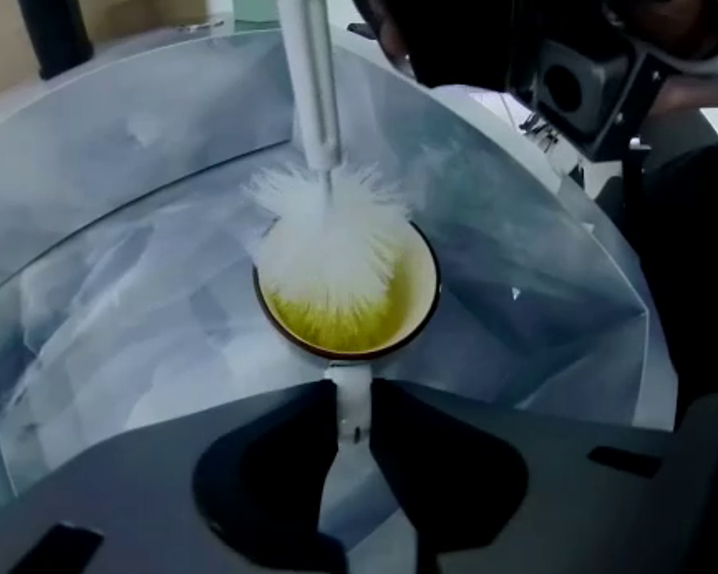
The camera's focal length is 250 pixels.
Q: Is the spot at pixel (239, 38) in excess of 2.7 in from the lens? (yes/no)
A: Yes.
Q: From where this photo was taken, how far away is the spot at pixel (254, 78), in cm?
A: 17.1 cm.
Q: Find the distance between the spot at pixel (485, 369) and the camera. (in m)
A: 0.192 m.
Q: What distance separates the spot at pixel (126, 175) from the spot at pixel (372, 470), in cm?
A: 31.1 cm.
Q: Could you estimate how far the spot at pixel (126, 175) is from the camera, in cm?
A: 16.0 cm.
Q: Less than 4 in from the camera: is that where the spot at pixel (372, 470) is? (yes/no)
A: No.
